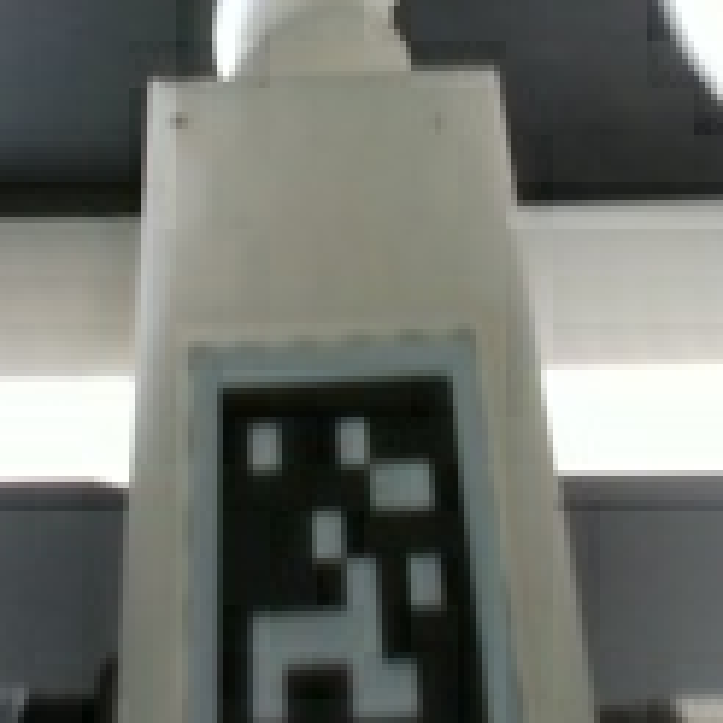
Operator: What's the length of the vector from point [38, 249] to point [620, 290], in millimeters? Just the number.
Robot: 134
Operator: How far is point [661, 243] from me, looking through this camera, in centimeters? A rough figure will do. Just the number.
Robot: 22
